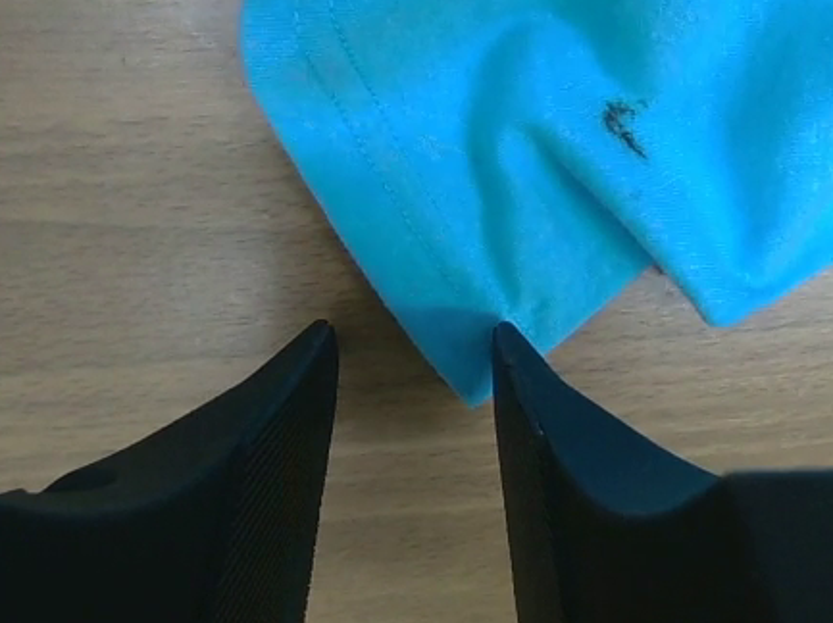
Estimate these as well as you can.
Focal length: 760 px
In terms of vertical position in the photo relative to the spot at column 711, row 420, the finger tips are further up.
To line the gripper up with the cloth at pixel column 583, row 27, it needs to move 31 mm to the right.
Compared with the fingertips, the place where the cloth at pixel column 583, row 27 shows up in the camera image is higher.
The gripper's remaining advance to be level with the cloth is 29 mm.
